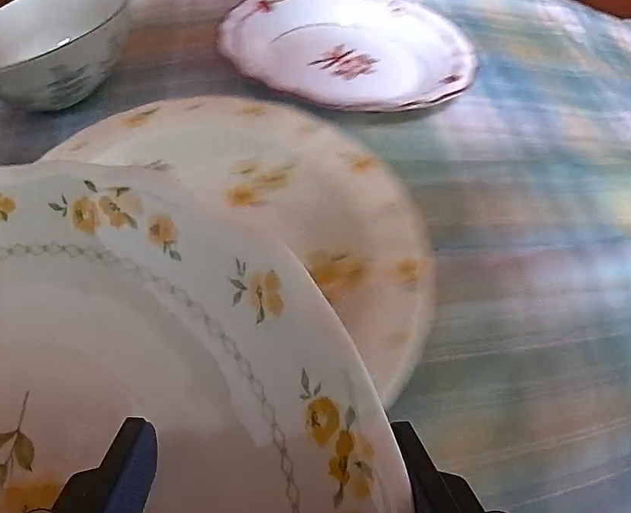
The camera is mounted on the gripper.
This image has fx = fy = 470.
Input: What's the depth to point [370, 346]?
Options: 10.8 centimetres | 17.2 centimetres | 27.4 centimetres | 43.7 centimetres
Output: 17.2 centimetres
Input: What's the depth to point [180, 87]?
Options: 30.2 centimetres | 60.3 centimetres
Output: 30.2 centimetres
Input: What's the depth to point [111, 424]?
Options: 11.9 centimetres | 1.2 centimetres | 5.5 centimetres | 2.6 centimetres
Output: 11.9 centimetres
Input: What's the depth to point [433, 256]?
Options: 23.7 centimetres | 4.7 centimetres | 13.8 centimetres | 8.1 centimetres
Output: 23.7 centimetres
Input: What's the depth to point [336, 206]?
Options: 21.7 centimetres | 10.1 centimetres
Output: 21.7 centimetres
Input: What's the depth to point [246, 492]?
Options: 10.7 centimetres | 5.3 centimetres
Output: 10.7 centimetres
